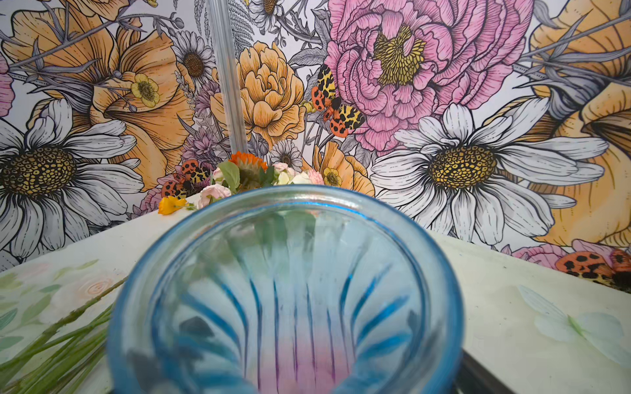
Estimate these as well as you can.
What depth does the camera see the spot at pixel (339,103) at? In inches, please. Around 20.2 inches
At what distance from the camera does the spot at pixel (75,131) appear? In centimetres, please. Around 45.1 centimetres
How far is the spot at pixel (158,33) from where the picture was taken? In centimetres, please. Around 51.7 centimetres
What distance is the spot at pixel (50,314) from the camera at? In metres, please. Around 0.312 metres
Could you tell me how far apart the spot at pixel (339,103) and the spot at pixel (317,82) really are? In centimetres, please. Around 7.5 centimetres
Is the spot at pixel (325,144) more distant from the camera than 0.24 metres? Yes
